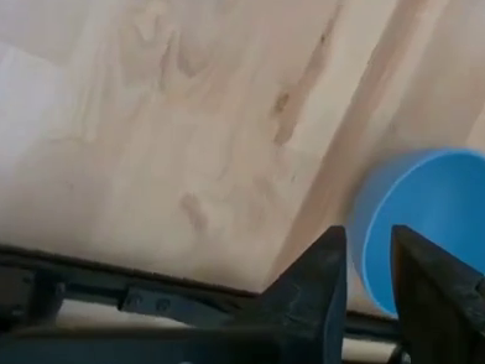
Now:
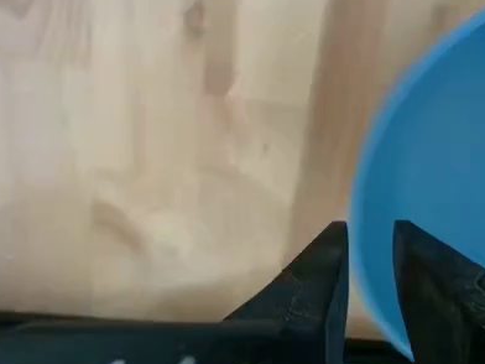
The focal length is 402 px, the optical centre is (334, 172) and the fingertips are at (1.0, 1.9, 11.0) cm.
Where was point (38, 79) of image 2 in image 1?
[184, 113]
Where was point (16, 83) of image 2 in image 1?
[170, 112]
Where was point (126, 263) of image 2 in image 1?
[188, 234]
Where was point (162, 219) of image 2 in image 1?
[220, 210]
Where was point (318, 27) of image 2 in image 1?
[339, 120]
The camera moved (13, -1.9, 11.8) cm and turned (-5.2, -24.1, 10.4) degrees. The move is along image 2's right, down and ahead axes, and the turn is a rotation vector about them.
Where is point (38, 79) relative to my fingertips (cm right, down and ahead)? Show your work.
Same point in image 1: (184, 113)
Lens distortion: small
Corrected for the turn = (184, 113) rotated by (5.2, 24.1, -10.4) degrees = (347, 92)
Disparity in x = 347 - 38 = 309 px
Pixels from centre = 347 - 334 = 13 px
Depth = (focal length · move right - pixels from centre · move ahead) / disparity = (402 · 13 - 13 · 11.8) / 309 = (5226 - 153.4) / 309 = 5072.6 / 309 = 16.4 cm
Right of the camera ≈ -12.3 cm
Down from the camera ≈ -3.8 cm
From the fingertips = (right, down, depth) - fingertips = (-12.3, -3.8, 16.4) - (1.0, 1.9, 11.0) = (-13.3, -5.7, 5.4) cm
If I closed now, would that point be between the fingertips? no
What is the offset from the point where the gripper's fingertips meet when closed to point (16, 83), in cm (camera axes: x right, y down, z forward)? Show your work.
Same point in image 1: (170, 112)
Lens distortion: small
Corrected for the turn = (170, 112) rotated by (5.2, 24.1, -10.4) degrees = (335, 94)
Disparity in x = 335 - 16 = 319 px
Pixels from centre = 335 - 334 = 1 px
Depth = (focal length · move right - pixels from centre · move ahead) / disparity = (402 · 13 - 1 · 11.8) / 319 = (5226 - 11.8) / 319 = 5214.2 / 319 = 16.3 cm
Right of the camera ≈ -13.1 cm
Down from the camera ≈ -3.7 cm
From the fingertips = (right, down, depth) - fingertips = (-13.1, -3.7, 16.3) - (1.0, 1.9, 11.0) = (-14.1, -5.6, 5.3) cm
If I closed now, would that point be between the fingertips? no
